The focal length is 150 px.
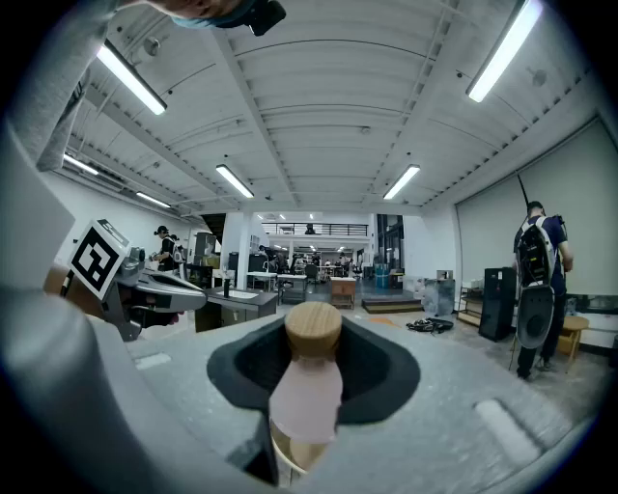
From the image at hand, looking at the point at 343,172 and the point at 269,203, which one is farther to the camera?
the point at 269,203

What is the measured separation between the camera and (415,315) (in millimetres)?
2661

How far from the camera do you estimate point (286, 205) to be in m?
4.275

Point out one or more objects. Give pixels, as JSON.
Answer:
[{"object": "container", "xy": [309, 391]}]

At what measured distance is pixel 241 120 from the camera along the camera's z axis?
1474 mm

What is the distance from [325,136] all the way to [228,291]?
2354 mm

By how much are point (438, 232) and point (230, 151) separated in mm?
5169

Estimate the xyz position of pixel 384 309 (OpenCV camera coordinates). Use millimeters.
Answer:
(1743, 1614, 3122)

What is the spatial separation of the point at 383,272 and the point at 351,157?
14.666ft

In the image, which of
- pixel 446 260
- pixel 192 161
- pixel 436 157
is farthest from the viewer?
pixel 446 260

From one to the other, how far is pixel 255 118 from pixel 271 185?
200.8cm

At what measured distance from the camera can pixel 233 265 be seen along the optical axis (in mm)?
4349

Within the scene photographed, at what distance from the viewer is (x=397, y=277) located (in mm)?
4929

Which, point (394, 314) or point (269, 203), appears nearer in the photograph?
point (394, 314)

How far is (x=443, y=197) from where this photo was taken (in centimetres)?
285.4

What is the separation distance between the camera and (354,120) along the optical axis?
1500 millimetres

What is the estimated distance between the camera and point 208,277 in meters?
4.084

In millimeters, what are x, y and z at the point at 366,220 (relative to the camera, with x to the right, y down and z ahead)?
(2491, -1047, 6461)
